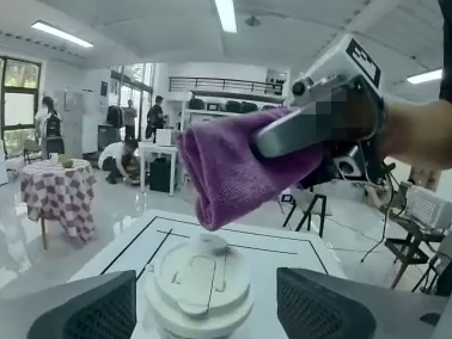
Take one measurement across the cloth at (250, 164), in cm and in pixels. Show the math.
Physical size: about 7.3 cm
Opposite edges: (228, 118), (268, 200)
Size in pixels = sqrt((268 - 228)^2 + (200 - 118)^2) = 91 px
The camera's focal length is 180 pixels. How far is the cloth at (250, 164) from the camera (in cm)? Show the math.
Distance from the camera = focal length * physical size / size in pixels = 180 * 7.3 / 91 = 14.4 cm
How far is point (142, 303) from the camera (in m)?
0.302
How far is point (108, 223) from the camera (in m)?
1.947
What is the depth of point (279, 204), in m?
3.226
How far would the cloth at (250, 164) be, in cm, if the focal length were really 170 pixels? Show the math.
Distance from the camera = focal length * physical size / size in pixels = 170 * 7.3 / 91 = 13.6 cm
